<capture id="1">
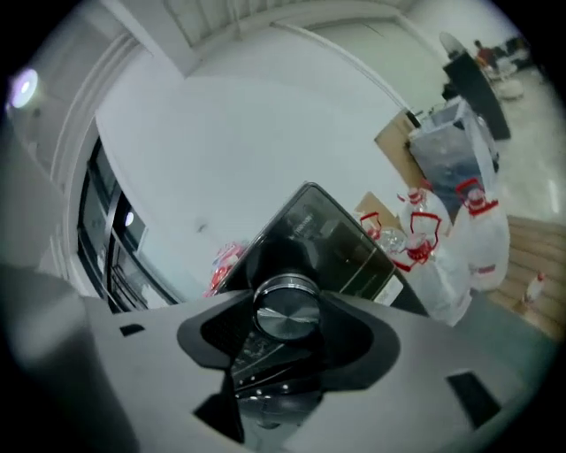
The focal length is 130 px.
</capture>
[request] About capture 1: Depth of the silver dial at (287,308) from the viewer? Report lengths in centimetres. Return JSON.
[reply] {"answer_cm": 7.8}
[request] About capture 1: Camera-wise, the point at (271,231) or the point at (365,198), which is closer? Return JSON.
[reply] {"answer": "point at (271,231)"}
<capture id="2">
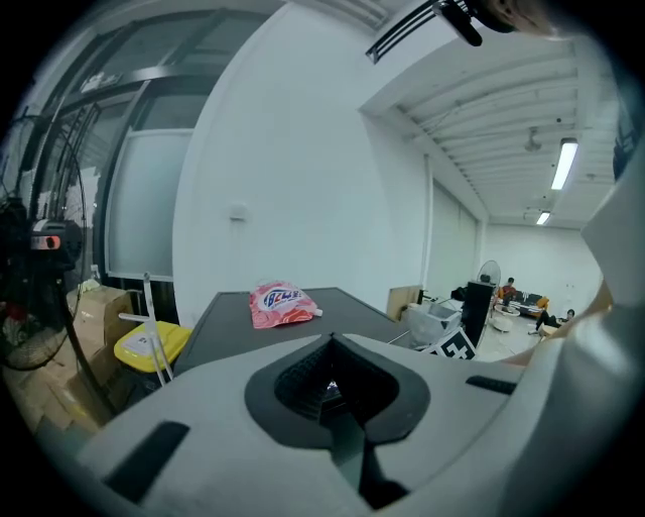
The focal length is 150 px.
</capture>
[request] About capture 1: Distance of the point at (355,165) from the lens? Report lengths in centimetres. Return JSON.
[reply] {"answer_cm": 81.9}
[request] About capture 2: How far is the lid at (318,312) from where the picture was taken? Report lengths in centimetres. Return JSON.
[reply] {"answer_cm": 47.8}
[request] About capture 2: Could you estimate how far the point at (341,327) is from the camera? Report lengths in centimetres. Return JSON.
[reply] {"answer_cm": 42.0}
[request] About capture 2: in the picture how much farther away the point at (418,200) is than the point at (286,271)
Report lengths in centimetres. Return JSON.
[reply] {"answer_cm": 56.0}
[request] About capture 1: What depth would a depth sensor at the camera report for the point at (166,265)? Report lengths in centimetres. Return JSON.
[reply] {"answer_cm": 124.9}
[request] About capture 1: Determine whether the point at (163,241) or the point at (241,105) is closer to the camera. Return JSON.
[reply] {"answer": "point at (241,105)"}
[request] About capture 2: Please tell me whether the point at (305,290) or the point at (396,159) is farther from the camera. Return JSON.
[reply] {"answer": "point at (396,159)"}
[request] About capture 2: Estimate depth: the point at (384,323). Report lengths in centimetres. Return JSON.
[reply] {"answer_cm": 44.8}
